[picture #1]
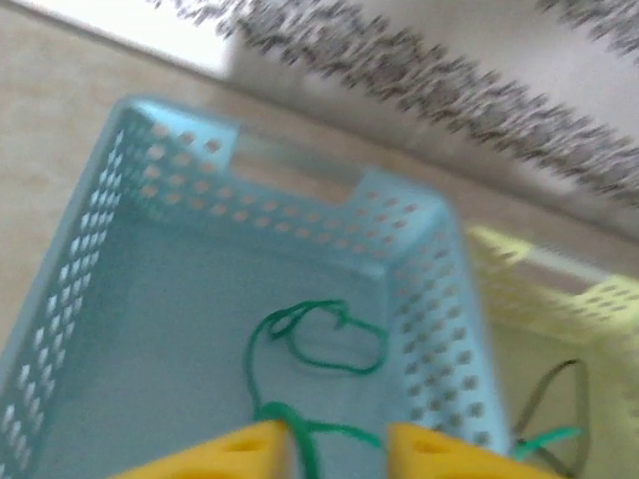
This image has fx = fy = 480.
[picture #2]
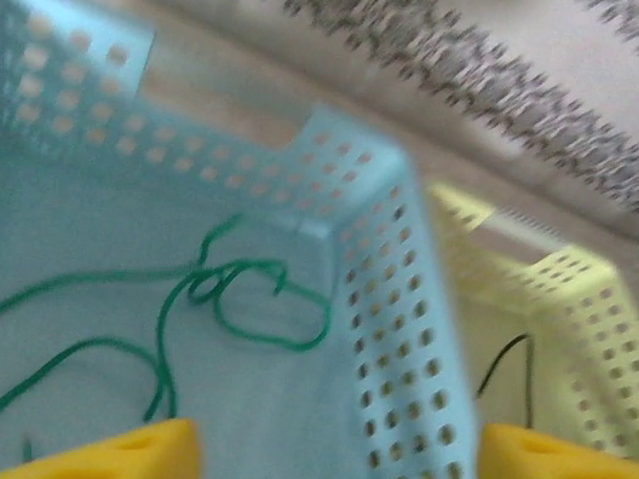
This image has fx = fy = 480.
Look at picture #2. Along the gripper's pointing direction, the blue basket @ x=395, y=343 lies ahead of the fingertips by 0.131 meters.
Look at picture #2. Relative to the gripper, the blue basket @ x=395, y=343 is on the right.
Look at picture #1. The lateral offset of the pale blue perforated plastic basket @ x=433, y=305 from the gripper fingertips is 0.060 meters to the right.
